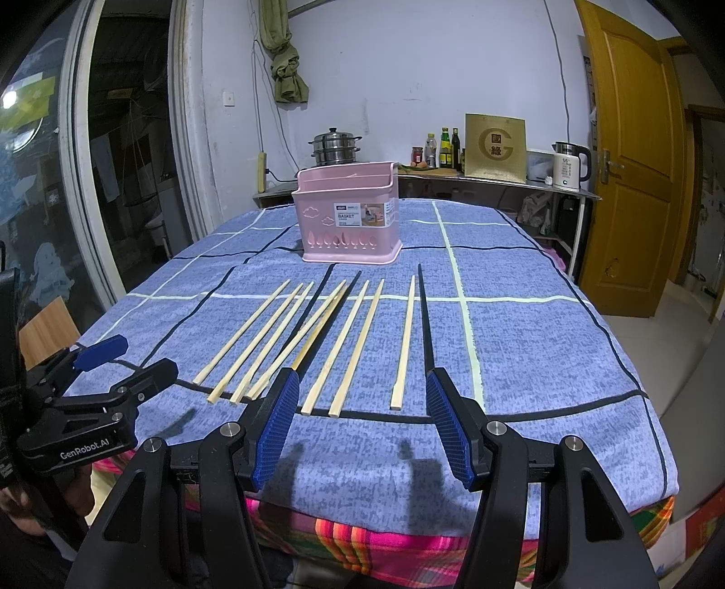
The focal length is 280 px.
Looking at this photo, what's the depth of the spot at pixel (385, 105)? No need to be exact.
Answer:
140 centimetres
Looking at this photo, what's the depth of the chopsticks at (358, 345)? No need to be exact.
Answer:
25 centimetres
Looking at this photo, what's the depth of the spot at pixel (482, 80)? No need to be exact.
Answer:
113 centimetres
Looking at this photo, what's the depth of the pink basket at (349, 227)? No need to be exact.
Answer:
38 centimetres
Looking at this photo, what's the depth of the spot at pixel (152, 221)? No need to be exact.
Answer:
205 centimetres
Looking at this photo, what's the depth of the spot at pixel (399, 122)? No need to be exact.
Answer:
144 centimetres
I need to know: is the spot at pixel (427, 192) nearer the camera than the spot at pixel (514, 280) is? Write 1 for yes and 0 for no.
Answer:
0
how far away is the chopsticks at (358, 345) from the spot at pixel (482, 80)
No need to be exact.
Answer:
178 centimetres
